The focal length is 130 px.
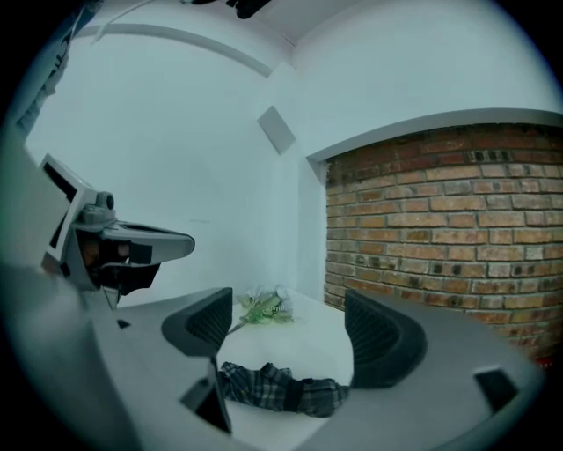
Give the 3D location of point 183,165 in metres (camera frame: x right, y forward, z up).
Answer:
(-0.397, 0.411, 0.228)

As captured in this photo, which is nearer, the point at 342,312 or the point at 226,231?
the point at 342,312

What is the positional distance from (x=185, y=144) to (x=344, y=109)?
0.688 meters

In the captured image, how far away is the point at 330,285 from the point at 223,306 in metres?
0.702

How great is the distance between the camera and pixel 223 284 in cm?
50.3

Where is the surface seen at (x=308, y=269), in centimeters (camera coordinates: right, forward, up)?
(10.5, 62.4, -21.6)

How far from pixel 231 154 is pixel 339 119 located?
0.511m

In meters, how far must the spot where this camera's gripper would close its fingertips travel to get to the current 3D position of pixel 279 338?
0.301

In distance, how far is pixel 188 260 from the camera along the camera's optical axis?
422 mm

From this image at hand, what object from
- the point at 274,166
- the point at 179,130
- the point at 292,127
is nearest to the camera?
the point at 179,130

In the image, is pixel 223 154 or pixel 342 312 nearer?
pixel 342 312

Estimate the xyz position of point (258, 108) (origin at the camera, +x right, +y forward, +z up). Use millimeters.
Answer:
(-160, 598, 648)

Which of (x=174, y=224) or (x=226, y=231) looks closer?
(x=174, y=224)

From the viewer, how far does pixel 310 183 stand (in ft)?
2.149

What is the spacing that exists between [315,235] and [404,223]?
0.402m

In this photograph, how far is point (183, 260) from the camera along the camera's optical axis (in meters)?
0.409

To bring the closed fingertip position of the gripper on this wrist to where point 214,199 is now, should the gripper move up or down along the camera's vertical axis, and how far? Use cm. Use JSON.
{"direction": "up", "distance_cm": 15.5}

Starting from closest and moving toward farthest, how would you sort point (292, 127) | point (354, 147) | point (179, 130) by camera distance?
point (179, 130), point (354, 147), point (292, 127)

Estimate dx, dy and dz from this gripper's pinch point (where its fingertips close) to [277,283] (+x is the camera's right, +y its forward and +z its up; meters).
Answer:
(-0.042, 0.558, -0.255)

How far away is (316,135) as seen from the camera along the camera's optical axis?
22.58 inches

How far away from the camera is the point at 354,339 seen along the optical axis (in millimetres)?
64

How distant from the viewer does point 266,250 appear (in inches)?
25.74

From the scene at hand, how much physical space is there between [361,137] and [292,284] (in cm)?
70.5

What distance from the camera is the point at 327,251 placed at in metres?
0.689

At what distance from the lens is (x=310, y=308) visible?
42.9 centimetres

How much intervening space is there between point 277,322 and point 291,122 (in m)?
0.846

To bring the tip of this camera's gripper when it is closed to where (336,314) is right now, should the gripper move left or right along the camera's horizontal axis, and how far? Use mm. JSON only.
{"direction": "right", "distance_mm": 173}
